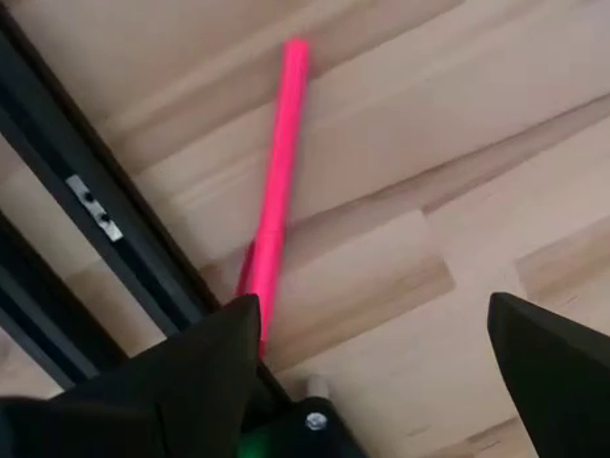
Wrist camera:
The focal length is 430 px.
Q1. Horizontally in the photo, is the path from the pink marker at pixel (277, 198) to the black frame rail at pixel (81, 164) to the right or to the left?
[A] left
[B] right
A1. [A]

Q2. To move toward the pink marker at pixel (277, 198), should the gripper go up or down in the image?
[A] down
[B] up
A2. [B]

